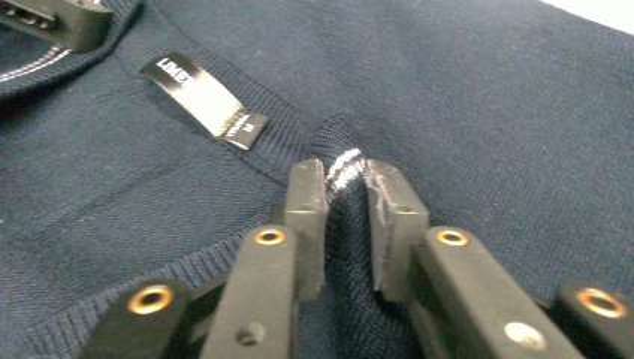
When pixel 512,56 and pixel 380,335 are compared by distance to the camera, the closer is pixel 380,335.
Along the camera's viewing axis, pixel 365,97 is 12 centimeters out.
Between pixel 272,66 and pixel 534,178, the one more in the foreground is pixel 534,178.
